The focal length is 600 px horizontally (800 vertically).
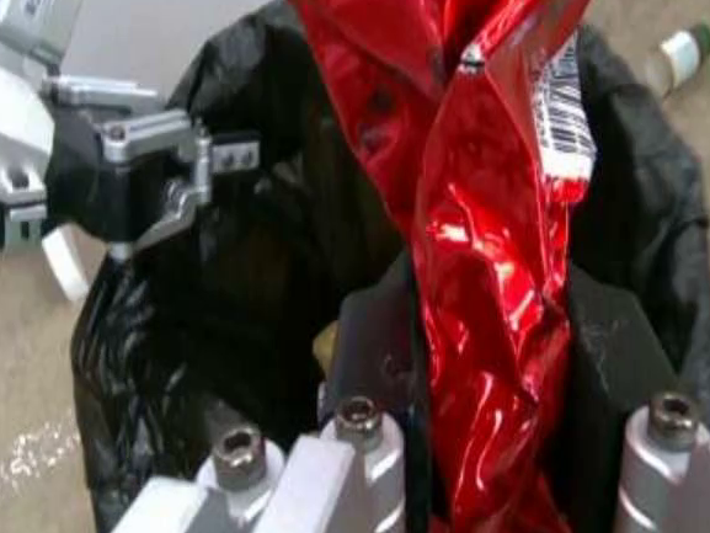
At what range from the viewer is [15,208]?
0.26 metres

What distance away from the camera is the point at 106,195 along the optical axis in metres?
0.28

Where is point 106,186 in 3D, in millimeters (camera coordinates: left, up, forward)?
(106, 26, 274)

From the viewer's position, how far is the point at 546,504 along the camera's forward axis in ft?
0.34

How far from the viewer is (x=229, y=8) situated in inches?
33.83

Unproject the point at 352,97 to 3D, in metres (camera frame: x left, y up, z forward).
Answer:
(0.000, 0.022, 0.108)

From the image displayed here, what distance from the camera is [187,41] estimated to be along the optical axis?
0.86m

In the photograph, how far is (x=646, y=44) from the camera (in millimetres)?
857

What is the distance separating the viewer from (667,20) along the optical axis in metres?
0.88

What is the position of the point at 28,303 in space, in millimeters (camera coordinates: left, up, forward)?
(413, -37, 820)

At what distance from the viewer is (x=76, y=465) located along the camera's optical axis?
69.8cm

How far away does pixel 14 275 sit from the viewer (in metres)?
0.84
